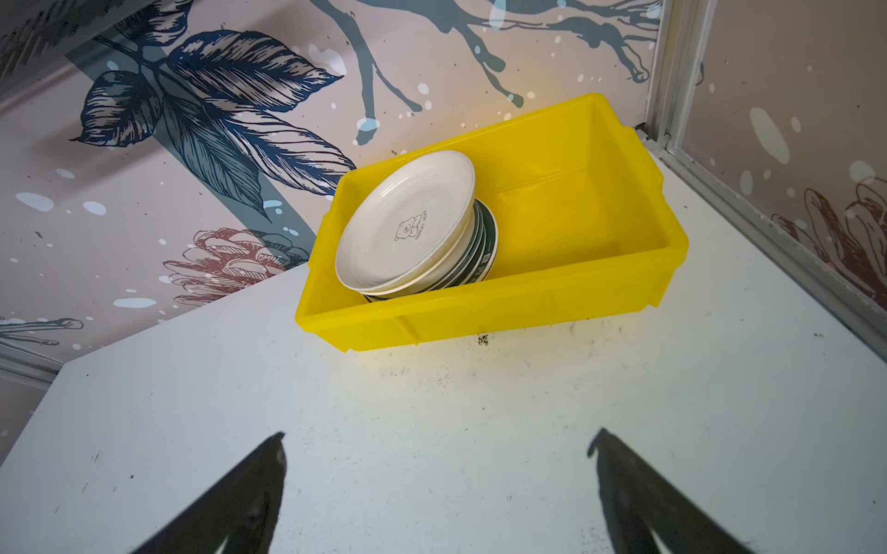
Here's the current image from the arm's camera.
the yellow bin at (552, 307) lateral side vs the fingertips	right
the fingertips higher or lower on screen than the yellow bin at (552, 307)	lower
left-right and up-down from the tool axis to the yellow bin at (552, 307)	0.109 m right and 0.076 m down
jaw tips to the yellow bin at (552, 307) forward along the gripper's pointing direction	0.191 m
